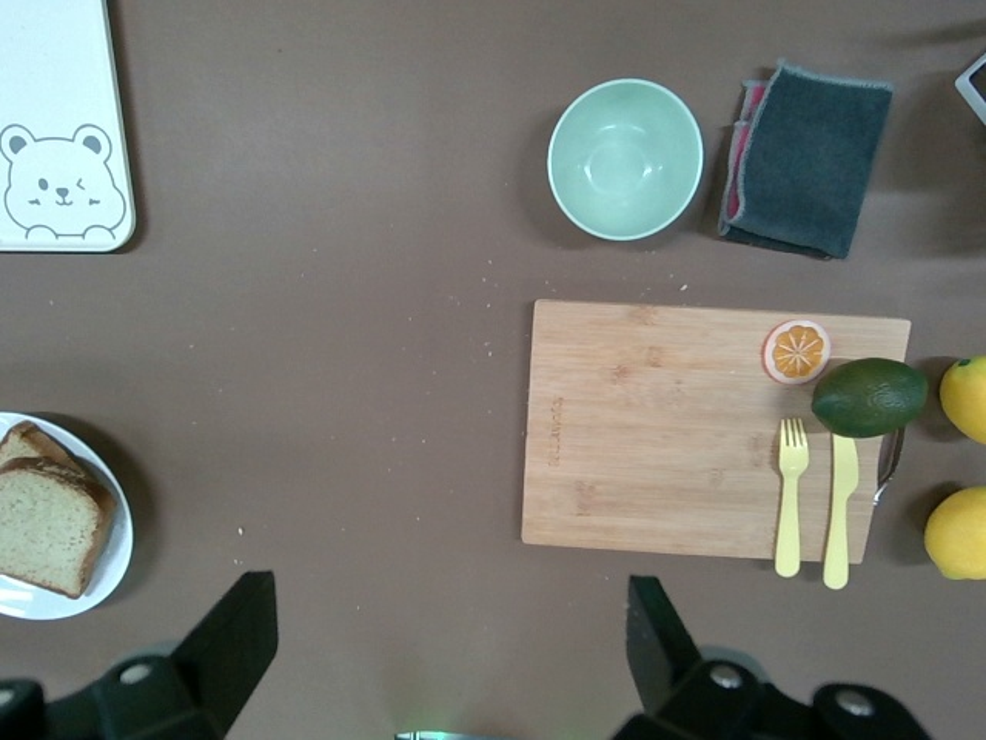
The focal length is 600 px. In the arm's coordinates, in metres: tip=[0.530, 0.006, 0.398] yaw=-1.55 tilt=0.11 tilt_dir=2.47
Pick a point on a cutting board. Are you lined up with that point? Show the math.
Cutting board: at (655, 412)
Going straight down, the gripper lands at: (511, 349)
Offset right in the image ~ 0.131 m
Offset up in the image ~ -0.056 m
Image right, in the arm's axes = (cos(yaw), sin(yaw)) = (cos(-1.55), sin(-1.55)) = (0.021, -1.000)
Image up, in the arm's axes = (-sin(yaw), cos(yaw)) = (1.000, 0.021)
Move = offset right * image right + offset up * image up = 0.131 * (0.021, -1.000) + (-0.056) * (1.000, 0.021) = (-0.053, -0.132) m
New position = tip + move = (0.530, 0.006) + (-0.053, -0.132) = (0.477, -0.126) m
Distance to move = sqrt((-0.053)**2 + (-0.132)**2) = 0.142 m
Lined up (within 0.02 m)? 0.142 >= 0.02, so no
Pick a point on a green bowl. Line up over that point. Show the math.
Green bowl: at (624, 150)
Going straight down, the gripper lands at: (511, 349)
Offset right in the image ~ 0.096 m
Offset up in the image ~ 0.171 m
Image right, in the arm's axes = (cos(yaw), sin(yaw)) = (cos(-1.55), sin(-1.55)) = (0.021, -1.000)
Image up, in the arm's axes = (-sin(yaw), cos(yaw)) = (1.000, 0.021)
Move = offset right * image right + offset up * image up = 0.096 * (0.021, -1.000) + 0.171 * (1.000, 0.021) = (0.173, -0.092) m
New position = tip + move = (0.530, 0.006) + (0.173, -0.092) = (0.703, -0.086) m
Distance to move = sqrt(0.173**2 + (-0.092)**2) = 0.196 m
Lined up before the move (within 0.02 m)? 0.196 >= 0.02, so no
